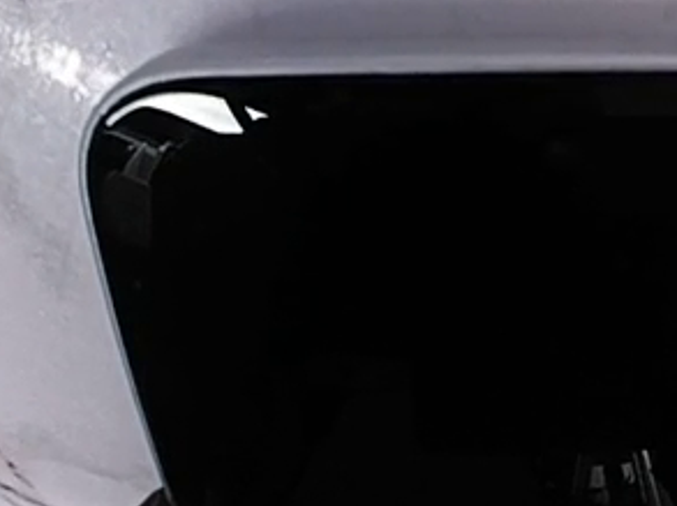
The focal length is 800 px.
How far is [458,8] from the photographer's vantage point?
70mm

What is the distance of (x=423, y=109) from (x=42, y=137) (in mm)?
44

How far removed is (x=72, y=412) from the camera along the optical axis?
10.2cm

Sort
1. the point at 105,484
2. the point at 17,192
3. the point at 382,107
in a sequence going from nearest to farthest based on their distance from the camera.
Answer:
the point at 382,107 → the point at 17,192 → the point at 105,484

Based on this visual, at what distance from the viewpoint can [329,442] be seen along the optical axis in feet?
0.274

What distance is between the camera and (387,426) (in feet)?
0.267

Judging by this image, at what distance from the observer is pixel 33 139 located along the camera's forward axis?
0.275 ft

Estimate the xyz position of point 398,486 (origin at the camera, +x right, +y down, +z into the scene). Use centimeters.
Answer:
(0.6, 2.6, 8.5)

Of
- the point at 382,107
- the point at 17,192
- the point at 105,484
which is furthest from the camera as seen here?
the point at 105,484

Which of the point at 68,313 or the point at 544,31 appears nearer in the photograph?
the point at 544,31

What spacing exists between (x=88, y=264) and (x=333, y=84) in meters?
0.041

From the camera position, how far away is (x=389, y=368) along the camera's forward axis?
0.256 feet

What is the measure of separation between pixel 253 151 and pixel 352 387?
0.085ft

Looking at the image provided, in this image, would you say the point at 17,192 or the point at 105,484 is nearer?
the point at 17,192

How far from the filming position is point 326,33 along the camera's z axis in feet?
0.239

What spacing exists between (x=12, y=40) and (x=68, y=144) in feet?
0.042

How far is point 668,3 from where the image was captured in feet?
0.216

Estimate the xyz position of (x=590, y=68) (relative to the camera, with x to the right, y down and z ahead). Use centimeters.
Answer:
(2.1, -1.5, 6.3)

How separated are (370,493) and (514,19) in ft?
0.172

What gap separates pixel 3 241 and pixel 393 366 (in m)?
0.049

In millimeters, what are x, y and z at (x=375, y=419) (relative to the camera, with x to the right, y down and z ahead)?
(4, 17, 81)

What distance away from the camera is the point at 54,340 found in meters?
0.097
